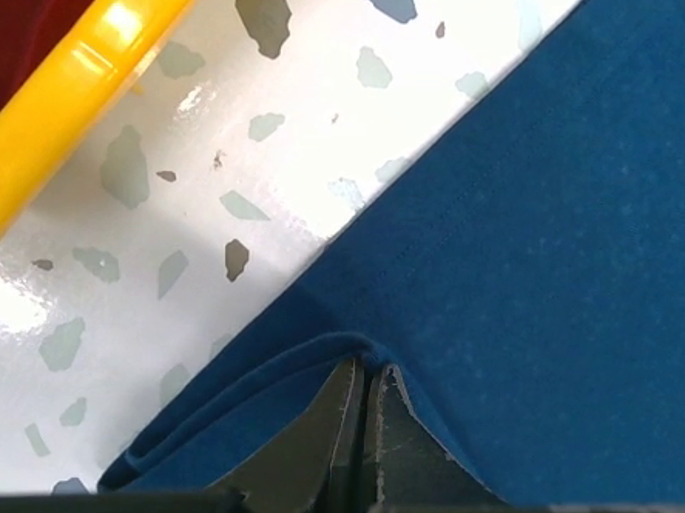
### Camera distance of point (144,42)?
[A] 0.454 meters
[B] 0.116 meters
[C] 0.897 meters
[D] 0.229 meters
B

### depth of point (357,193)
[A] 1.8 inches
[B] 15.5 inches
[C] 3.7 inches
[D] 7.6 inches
D

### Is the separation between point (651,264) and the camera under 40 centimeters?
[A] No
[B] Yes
B

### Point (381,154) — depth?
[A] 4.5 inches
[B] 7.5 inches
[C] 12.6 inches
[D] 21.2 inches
B

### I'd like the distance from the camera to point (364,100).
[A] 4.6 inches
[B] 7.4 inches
B

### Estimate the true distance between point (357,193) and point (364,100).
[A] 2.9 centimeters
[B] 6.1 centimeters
A

